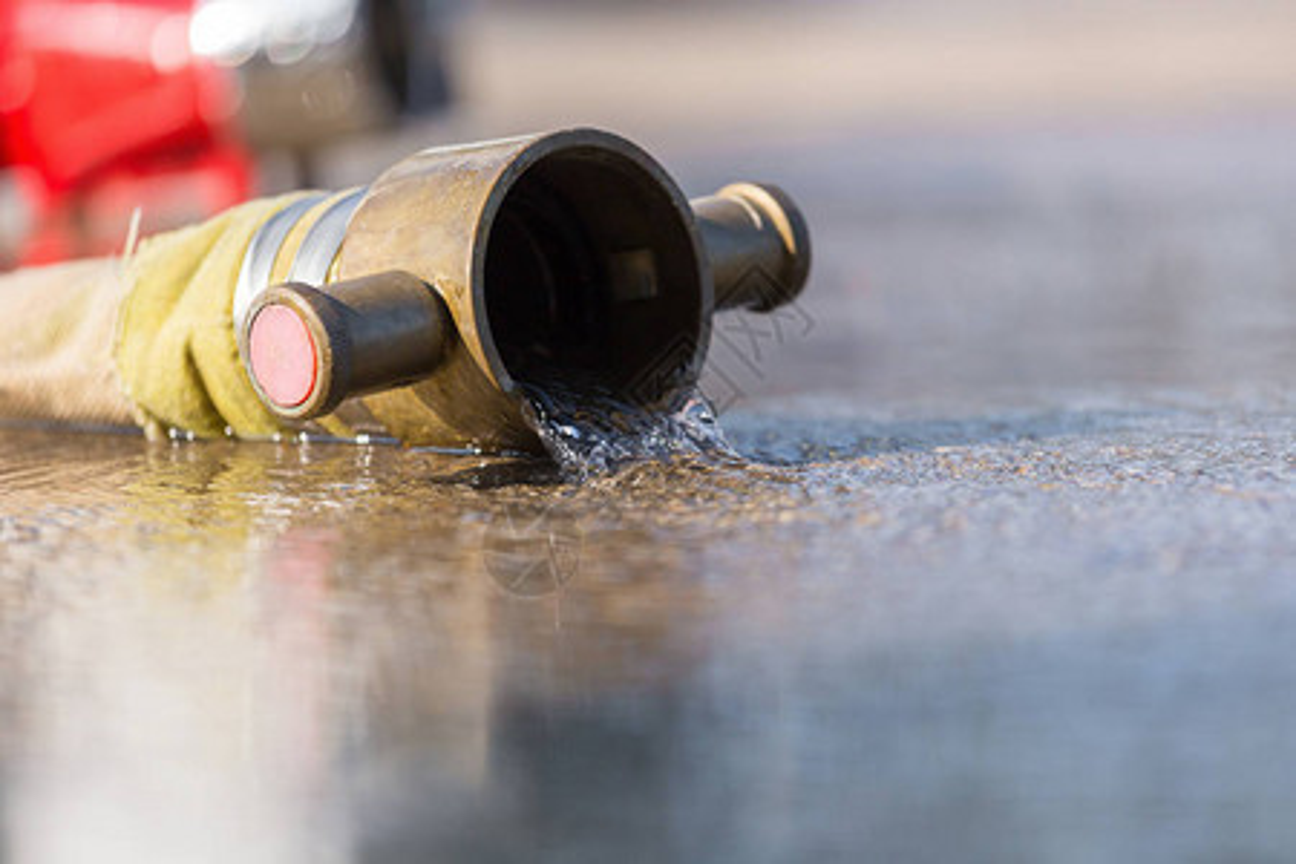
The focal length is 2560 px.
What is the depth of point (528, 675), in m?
0.480
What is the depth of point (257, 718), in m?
0.464
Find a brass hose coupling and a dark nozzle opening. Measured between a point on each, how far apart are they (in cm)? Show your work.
Brass hose coupling: pixel (505, 286), depth: about 70.3 cm
Dark nozzle opening: pixel (594, 277), depth: about 69.3 cm
Gap across the image: about 2.5 cm
Depth gap = 70.3 - 69.3 = 1.0 cm
Distance = sqrt(gap across the image^2 + depth gap^2) = sqrt(2.5^2 + 1.0^2) = 2.7 cm
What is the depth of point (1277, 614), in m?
0.499
